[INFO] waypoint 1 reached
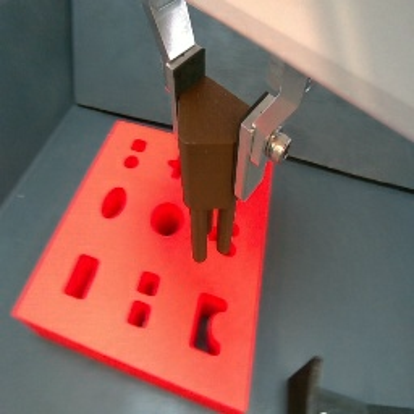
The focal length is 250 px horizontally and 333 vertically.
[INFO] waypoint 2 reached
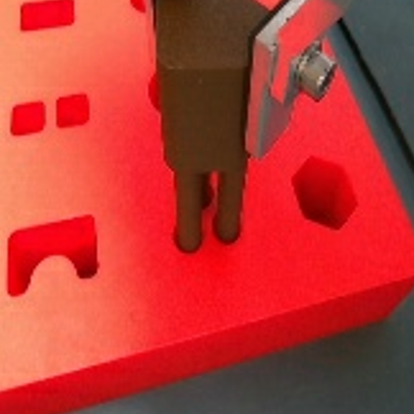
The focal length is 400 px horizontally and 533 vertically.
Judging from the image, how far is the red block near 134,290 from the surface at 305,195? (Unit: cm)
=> around 11.8 centimeters
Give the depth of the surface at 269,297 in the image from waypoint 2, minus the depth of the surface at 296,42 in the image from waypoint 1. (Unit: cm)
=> 12.1 centimeters
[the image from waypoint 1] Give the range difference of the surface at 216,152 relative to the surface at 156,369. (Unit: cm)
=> around -9.9 centimeters
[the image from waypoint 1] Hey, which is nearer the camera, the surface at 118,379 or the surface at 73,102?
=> the surface at 118,379
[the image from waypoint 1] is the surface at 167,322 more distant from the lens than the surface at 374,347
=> no
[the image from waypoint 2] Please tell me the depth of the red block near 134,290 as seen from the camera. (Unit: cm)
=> around 18.6 centimeters
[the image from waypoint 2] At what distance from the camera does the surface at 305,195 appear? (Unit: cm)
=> around 24.8 centimeters
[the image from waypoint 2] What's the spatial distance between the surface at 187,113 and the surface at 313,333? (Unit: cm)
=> around 13.8 centimeters
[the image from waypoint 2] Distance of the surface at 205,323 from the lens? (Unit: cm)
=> around 18.3 centimeters
